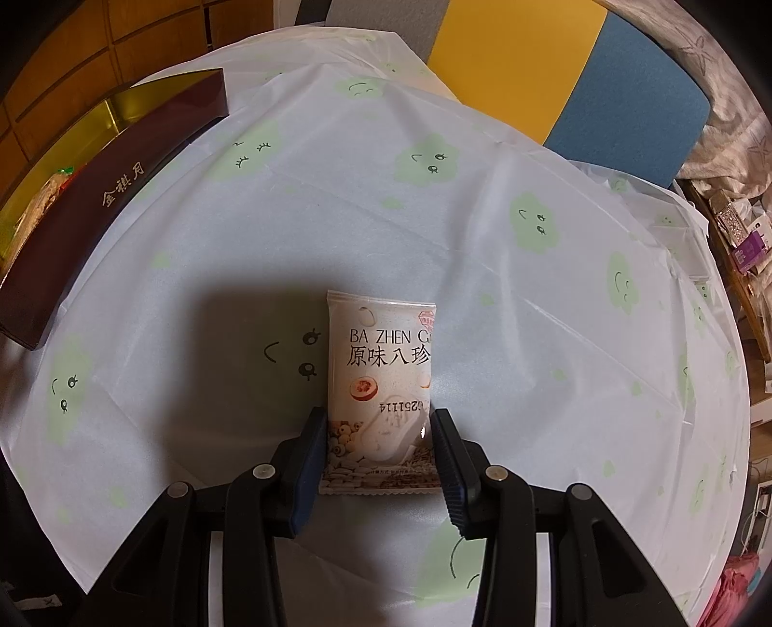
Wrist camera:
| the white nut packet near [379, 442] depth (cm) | 10.3 |
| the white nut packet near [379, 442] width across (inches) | 1.5 |
